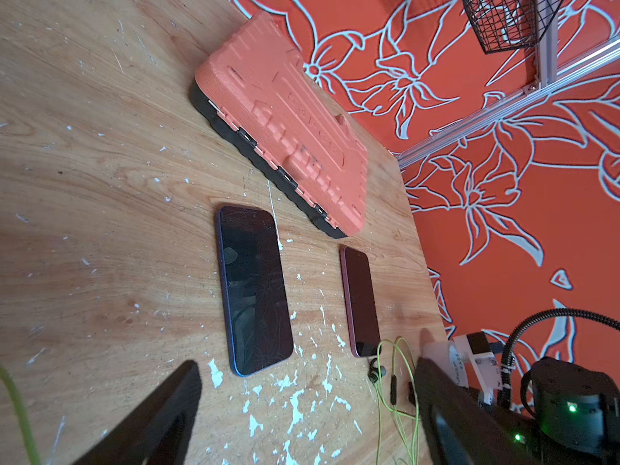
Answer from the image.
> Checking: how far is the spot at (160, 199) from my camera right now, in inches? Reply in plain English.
From the lens, the spot at (160, 199) is about 8.5 inches away.
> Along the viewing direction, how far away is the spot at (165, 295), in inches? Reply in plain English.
From the viewpoint of this photo, the spot at (165, 295) is 7.8 inches away.
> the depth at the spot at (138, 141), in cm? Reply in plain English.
The spot at (138, 141) appears at a camera distance of 21.7 centimetres.
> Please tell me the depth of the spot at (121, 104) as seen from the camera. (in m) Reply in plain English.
From where the picture was taken, the spot at (121, 104) is about 0.214 metres away.
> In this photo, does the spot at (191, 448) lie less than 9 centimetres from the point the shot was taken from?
no
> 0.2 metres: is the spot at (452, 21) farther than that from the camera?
yes
